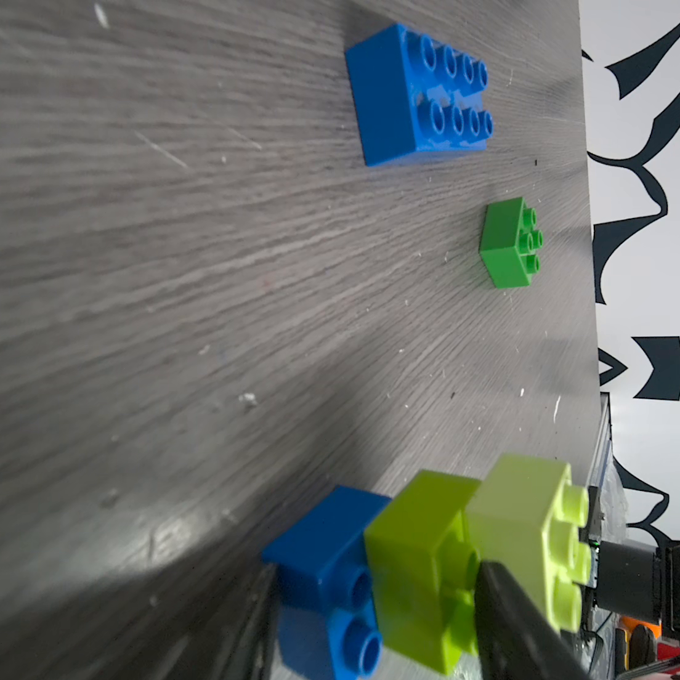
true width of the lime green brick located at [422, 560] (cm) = 2.2
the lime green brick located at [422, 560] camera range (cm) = 8.3
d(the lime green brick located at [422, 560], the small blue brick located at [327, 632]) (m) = 0.023
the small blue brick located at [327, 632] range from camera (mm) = 81
